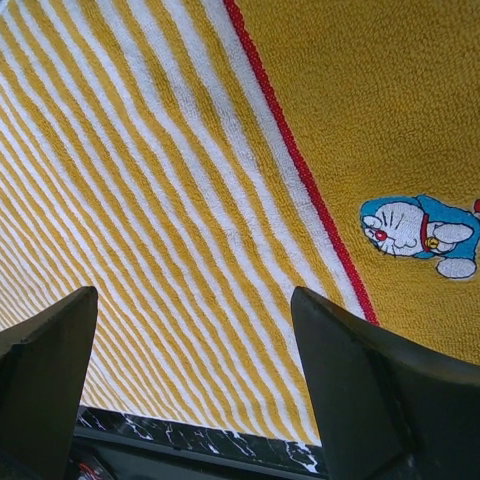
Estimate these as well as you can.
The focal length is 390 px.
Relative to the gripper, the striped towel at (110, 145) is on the left.
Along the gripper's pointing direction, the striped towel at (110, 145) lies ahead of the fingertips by 10.5 centimetres.
